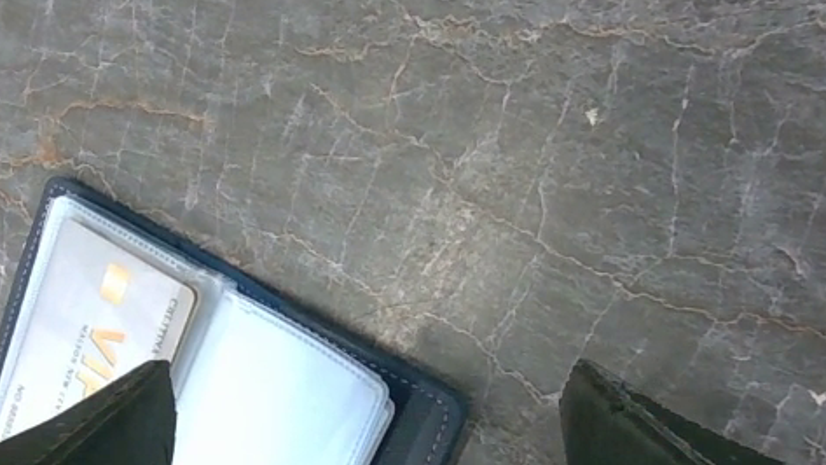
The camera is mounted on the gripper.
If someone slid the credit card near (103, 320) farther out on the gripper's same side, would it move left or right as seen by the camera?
Left

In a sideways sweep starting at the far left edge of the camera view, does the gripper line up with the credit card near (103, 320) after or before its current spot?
Before

